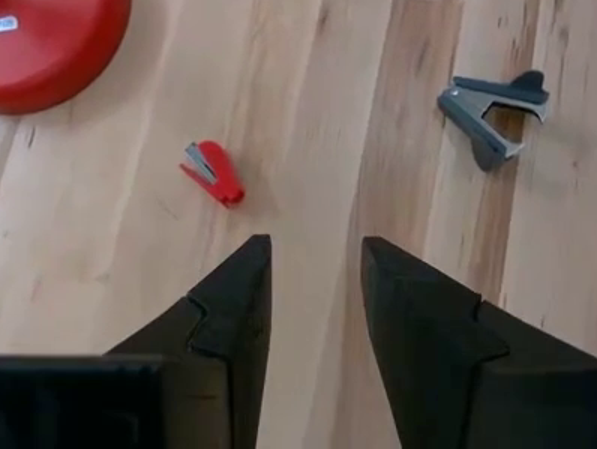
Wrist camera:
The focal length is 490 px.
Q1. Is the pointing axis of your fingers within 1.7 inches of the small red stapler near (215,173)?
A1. no

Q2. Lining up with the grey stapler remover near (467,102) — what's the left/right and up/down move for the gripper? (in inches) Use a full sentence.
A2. Lining the jaws up with the grey stapler remover near (467,102) requires a translation of 3.9 inches right and 0.2 inches up.

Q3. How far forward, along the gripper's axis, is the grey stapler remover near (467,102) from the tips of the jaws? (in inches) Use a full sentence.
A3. The approach depth from the fingertips to the grey stapler remover near (467,102) is about 7.0 inches.

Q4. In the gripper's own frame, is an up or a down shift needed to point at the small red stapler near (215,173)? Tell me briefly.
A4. The gripper should go down.

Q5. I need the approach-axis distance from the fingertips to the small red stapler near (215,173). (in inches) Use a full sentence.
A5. In the pointing direction, the distance still to close between the jaws and the small red stapler near (215,173) is 6.7 inches.

